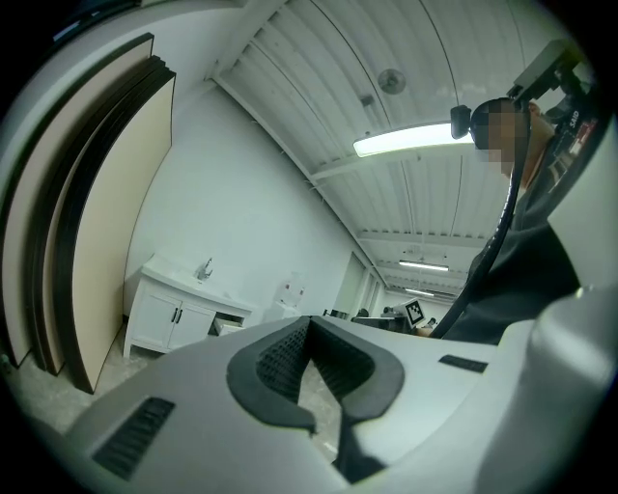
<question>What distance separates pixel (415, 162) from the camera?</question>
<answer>143.3 centimeters</answer>
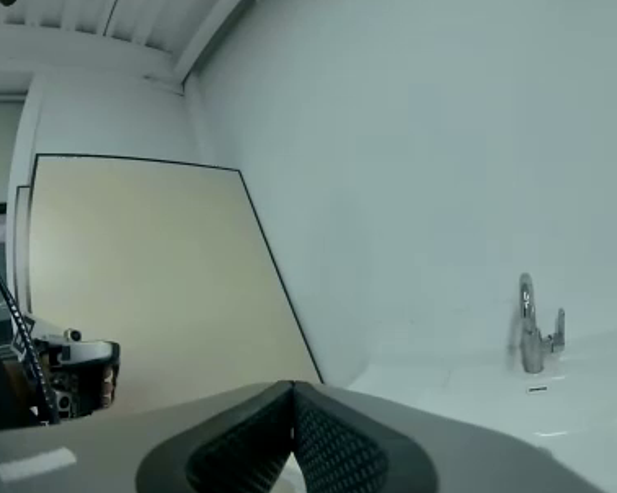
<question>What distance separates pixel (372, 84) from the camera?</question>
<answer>77.6 centimeters</answer>
